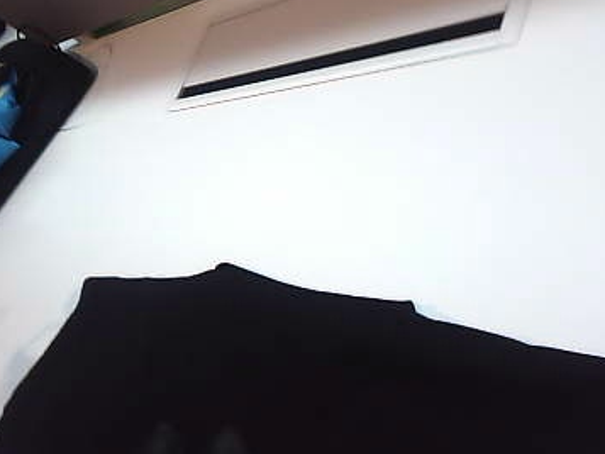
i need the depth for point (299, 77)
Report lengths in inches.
24.3in
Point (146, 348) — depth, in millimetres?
546mm
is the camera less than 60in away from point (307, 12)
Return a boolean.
true
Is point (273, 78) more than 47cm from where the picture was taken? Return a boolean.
true
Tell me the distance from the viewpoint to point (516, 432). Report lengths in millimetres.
337mm
